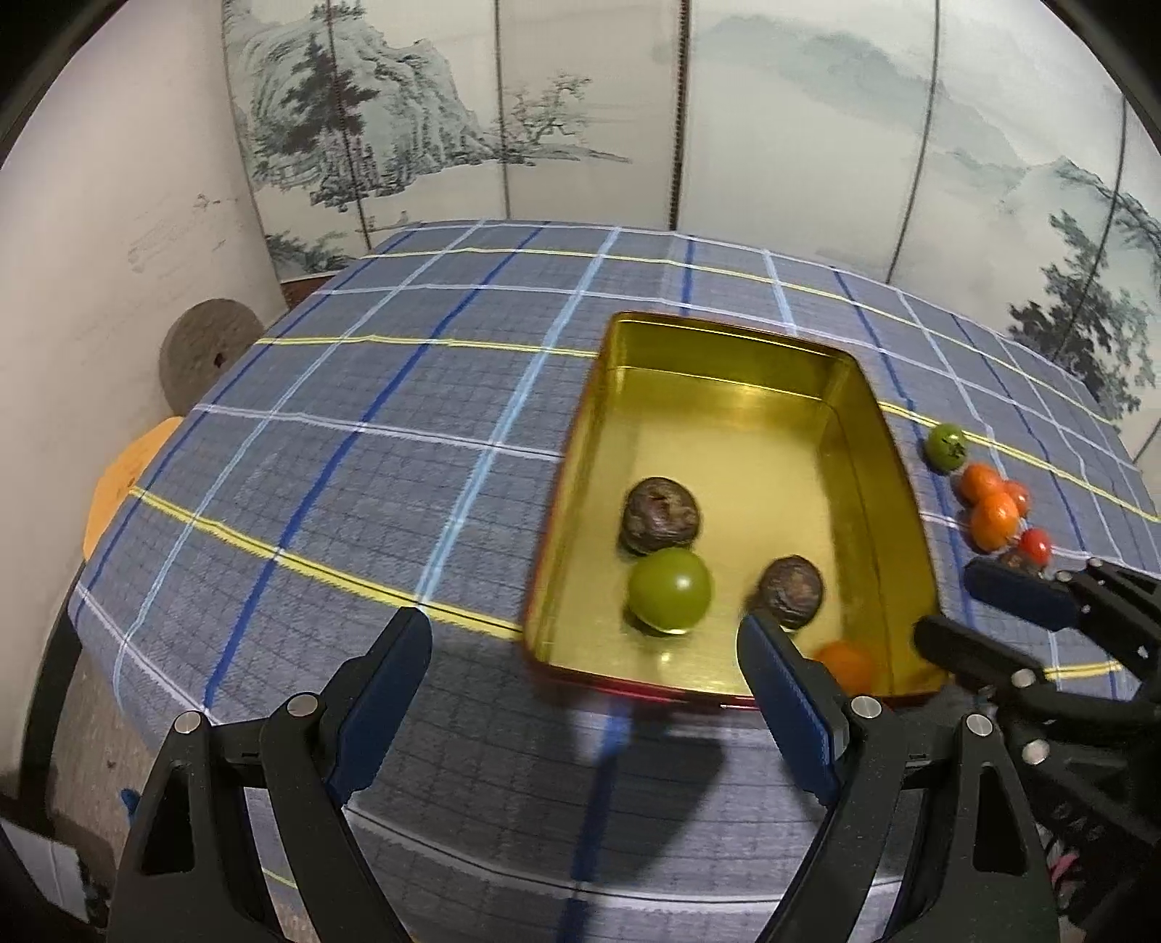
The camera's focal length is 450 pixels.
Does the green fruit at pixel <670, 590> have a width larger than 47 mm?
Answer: No.
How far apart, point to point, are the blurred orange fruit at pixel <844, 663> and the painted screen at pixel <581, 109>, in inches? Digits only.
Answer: 41.8
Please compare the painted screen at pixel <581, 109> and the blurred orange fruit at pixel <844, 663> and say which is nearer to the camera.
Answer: blurred orange fruit
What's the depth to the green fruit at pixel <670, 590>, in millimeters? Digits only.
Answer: 173
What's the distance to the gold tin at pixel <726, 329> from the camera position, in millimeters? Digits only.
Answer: 277
